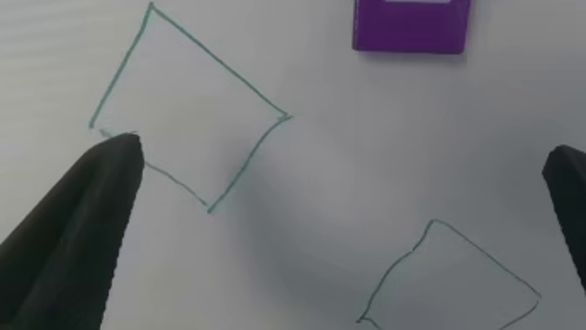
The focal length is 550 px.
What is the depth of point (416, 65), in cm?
16.3
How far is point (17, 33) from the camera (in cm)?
16.9
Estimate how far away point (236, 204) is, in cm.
18.6
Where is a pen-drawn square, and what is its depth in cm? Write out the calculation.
Pixel: (177, 99)
Edge pixels: (120, 65), (248, 161)
Size in the image = √((248 − 120)² + (161 − 65)²) = 160 px
True size ≈ 5.0 cm
Distance from the camera = focal length × true size ÷ size in the image = 550 × 5.0 ÷ 160 = 17.2 cm
